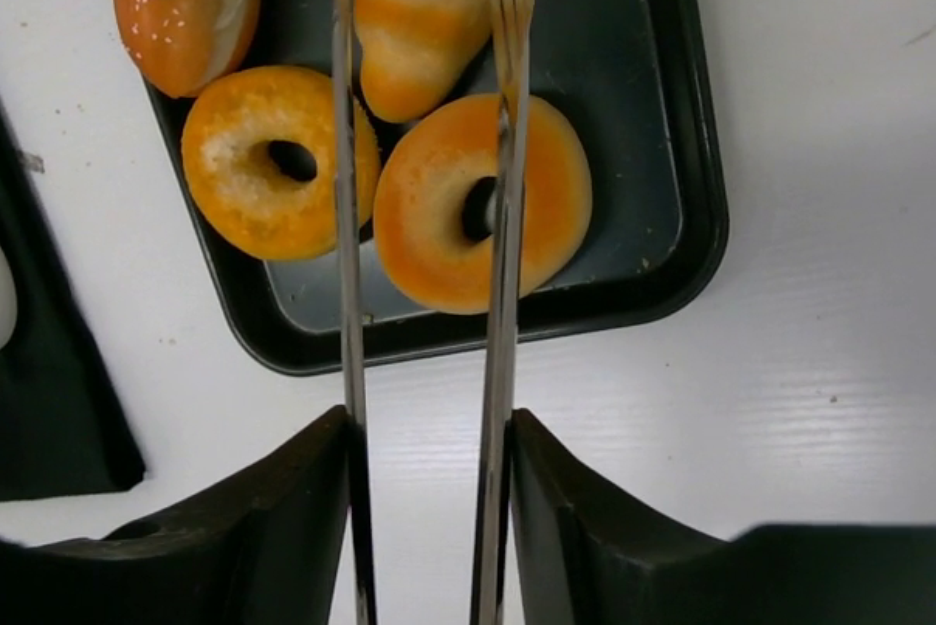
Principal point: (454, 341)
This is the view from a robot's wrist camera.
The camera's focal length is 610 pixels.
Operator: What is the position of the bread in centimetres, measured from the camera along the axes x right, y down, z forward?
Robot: (-1.4, -11.7, 23.3)
